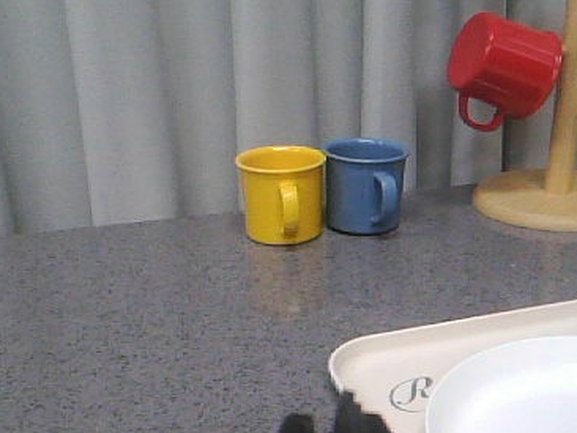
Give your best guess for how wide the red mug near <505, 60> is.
The red mug near <505, 60>: about 3.6 in.

